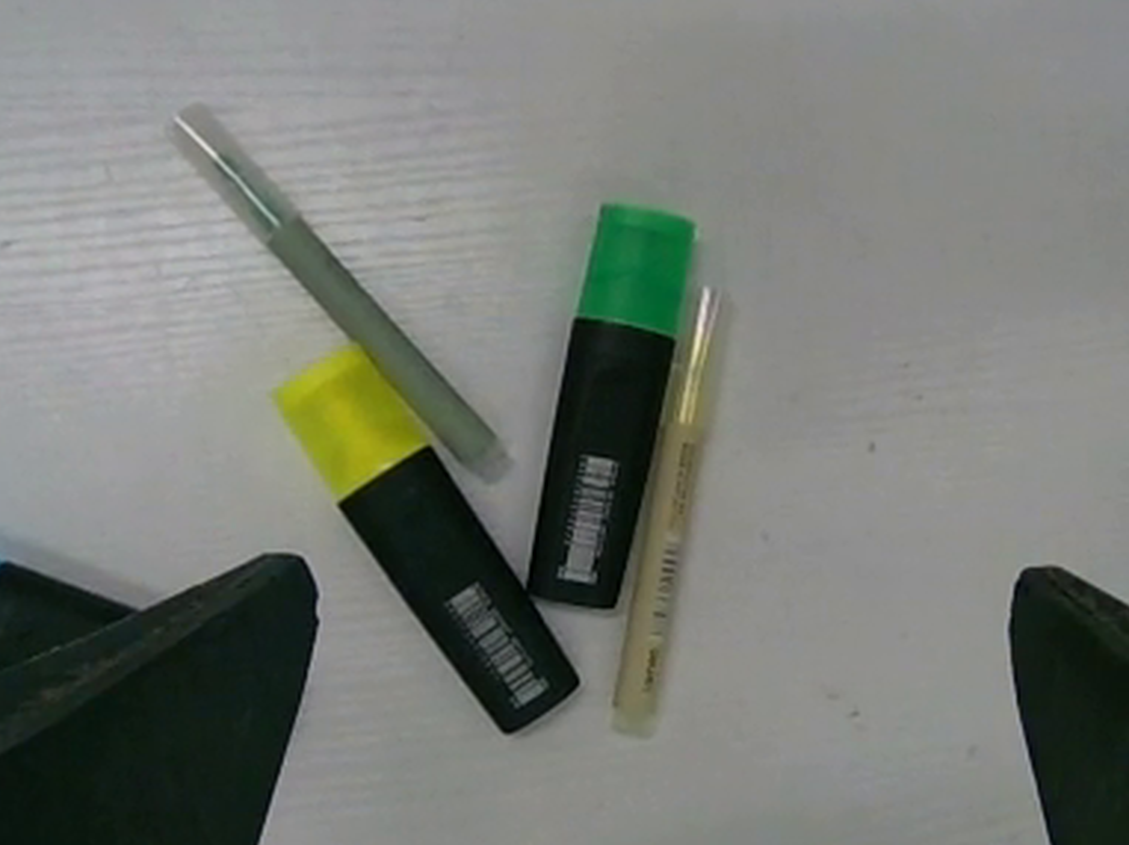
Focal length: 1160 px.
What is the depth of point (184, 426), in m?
0.291
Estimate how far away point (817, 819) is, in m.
0.310
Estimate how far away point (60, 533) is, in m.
0.284
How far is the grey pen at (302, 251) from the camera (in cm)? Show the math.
Real size ≈ 12.3 cm
Edge pixels: (178, 113), (500, 471)
Size in pixels = √((500 - 178)² + (471 - 113)²) = 482 px
Depth = focal length · real size / size in pixels = 1160 · 12.3 / 482 = 29.6 cm
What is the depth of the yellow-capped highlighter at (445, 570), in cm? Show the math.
Real size ≈ 10.3 cm
Edge pixels: (317, 366), (537, 717)
Size in pixels = √((537 - 317)² + (717 - 366)²) = 414 px
Depth = focal length · real size / size in pixels = 1160 · 10.3 / 414 = 28.9 cm
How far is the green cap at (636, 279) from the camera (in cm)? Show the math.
Real size ≈ 3.0 cm
Edge pixels: (627, 324), (651, 211)
Size in pixels = √((651 - 627)² + (324 - 211)²) = 116 px
Depth = focal length · real size / size in pixels = 1160 · 3.0 / 116 = 30.0 cm
